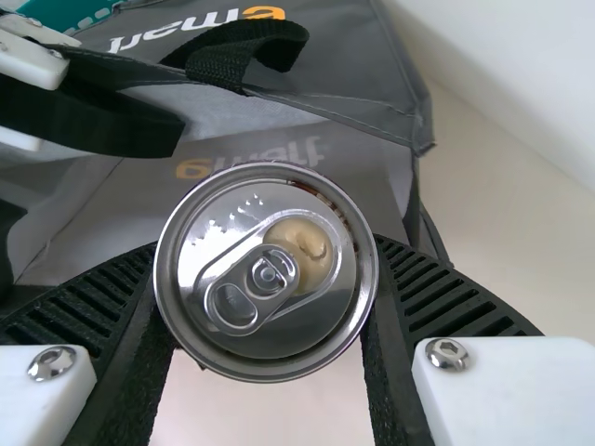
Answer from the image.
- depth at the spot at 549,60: 32.7 cm
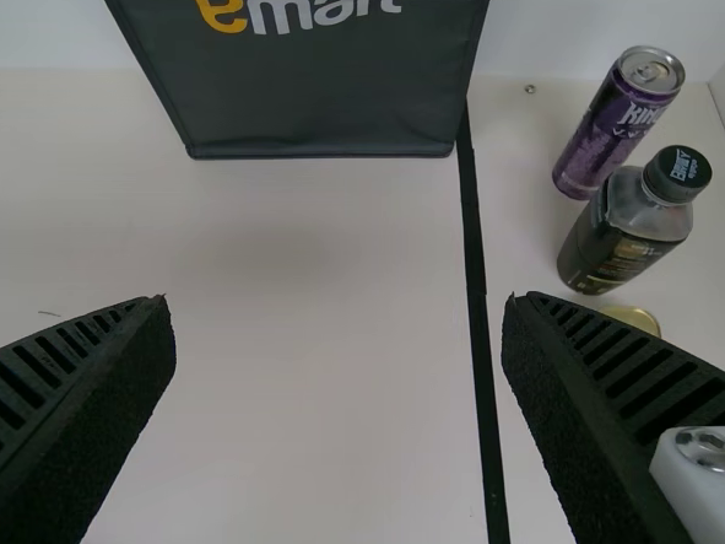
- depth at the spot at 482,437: 41.0 cm
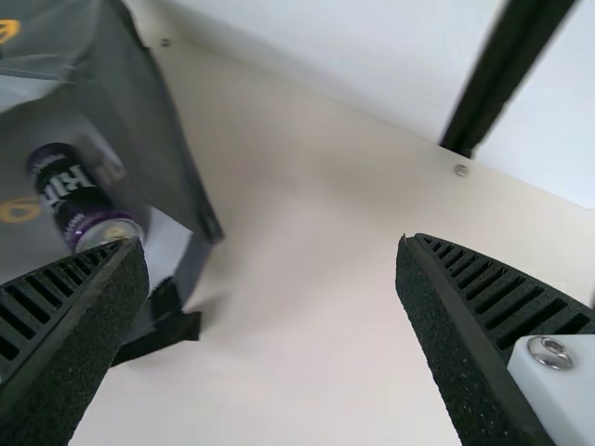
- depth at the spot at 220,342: 36.2 cm
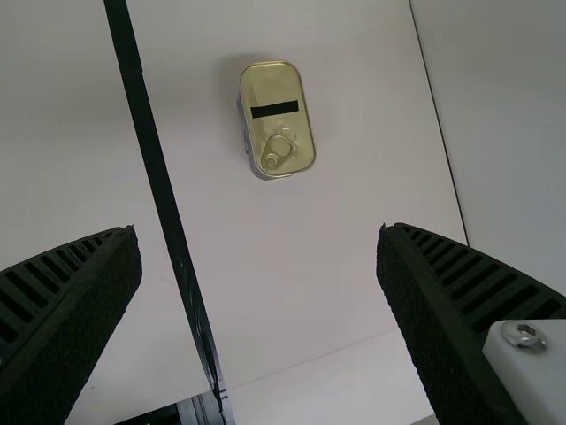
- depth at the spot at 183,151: 33.0 cm
